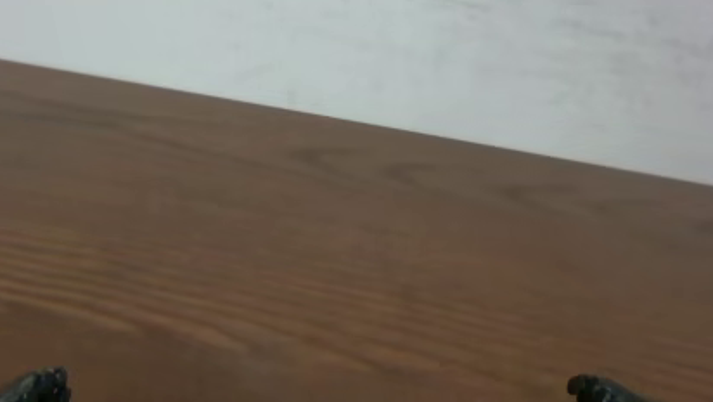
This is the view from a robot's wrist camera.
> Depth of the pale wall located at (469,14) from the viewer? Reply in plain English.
56.0 cm from the camera.
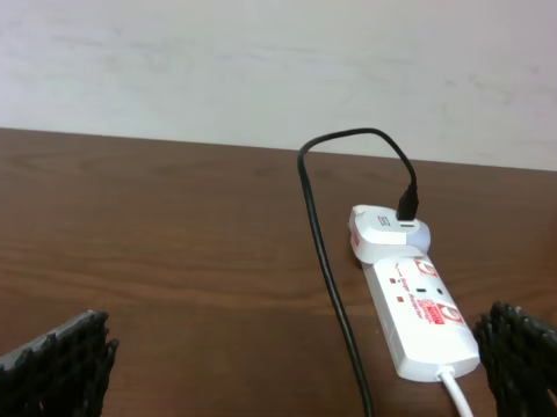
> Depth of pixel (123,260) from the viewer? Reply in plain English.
35.4 cm from the camera.
